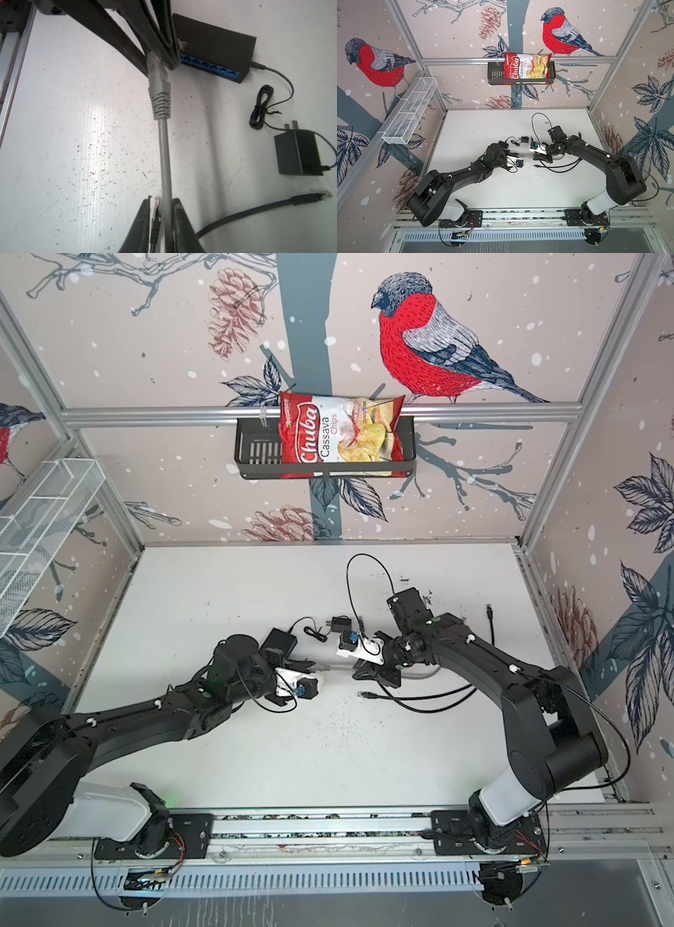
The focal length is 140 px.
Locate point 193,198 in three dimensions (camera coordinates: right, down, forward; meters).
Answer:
(0.031, 0.086, 0.185)

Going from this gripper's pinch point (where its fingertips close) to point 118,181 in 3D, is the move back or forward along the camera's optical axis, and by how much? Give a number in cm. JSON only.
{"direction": "forward", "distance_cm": 9.1}

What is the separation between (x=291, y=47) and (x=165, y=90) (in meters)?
0.30

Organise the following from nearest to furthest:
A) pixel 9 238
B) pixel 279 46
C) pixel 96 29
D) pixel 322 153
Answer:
pixel 96 29, pixel 9 238, pixel 322 153, pixel 279 46

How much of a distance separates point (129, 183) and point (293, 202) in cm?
20.4

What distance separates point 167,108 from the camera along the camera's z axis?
9.0 centimetres

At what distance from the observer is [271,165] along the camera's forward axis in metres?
0.20

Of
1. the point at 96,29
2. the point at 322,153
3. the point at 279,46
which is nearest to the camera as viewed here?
the point at 96,29

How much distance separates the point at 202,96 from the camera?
226mm

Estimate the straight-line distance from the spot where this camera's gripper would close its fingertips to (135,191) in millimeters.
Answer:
101

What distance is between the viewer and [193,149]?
7.96 inches

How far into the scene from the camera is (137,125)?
208 mm

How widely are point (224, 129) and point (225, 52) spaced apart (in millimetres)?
109

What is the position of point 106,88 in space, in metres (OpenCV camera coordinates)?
(-0.100, -0.058, 0.223)

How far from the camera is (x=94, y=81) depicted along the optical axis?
0.741 ft

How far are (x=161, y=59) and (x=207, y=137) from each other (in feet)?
0.46

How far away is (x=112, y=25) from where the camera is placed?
0.09 meters

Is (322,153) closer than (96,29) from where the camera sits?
No

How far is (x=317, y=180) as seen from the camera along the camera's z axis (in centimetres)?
19.9

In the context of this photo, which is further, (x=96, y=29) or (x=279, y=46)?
(x=279, y=46)

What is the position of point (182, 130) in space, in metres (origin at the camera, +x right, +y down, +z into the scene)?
(0.020, 0.005, 0.209)

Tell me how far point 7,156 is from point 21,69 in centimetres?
13.9

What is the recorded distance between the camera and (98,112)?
0.694ft

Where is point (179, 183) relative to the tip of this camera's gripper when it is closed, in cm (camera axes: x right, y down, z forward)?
(2.0, 2.1, 9.4)

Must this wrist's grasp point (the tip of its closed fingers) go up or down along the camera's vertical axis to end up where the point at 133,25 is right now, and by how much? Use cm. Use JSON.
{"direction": "up", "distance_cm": 10.3}

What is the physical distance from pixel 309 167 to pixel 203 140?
117 mm

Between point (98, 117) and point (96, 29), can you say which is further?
point (98, 117)
